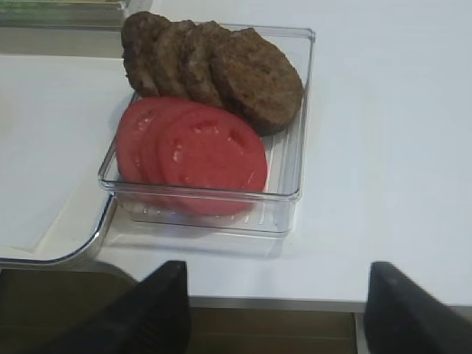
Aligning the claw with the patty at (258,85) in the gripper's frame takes 1.6 cm to the left and 2.5 cm up.
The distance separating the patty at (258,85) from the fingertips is 26.4 cm.
